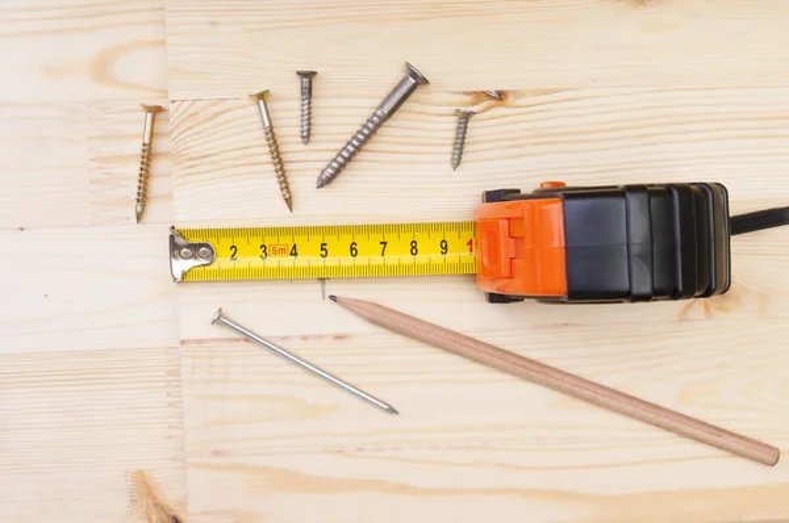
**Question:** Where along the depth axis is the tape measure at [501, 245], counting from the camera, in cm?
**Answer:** Close to 30.0cm.

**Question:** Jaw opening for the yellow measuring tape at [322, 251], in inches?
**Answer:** I'd estimate 0.6in.

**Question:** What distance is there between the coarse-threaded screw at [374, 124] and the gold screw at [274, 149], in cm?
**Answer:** Roughly 3.5cm.

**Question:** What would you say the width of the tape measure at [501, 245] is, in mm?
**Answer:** Around 34mm across.

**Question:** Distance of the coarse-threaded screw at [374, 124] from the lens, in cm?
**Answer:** 32.0cm or so.

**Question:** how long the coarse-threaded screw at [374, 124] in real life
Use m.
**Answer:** Somewhere around 0.052m.

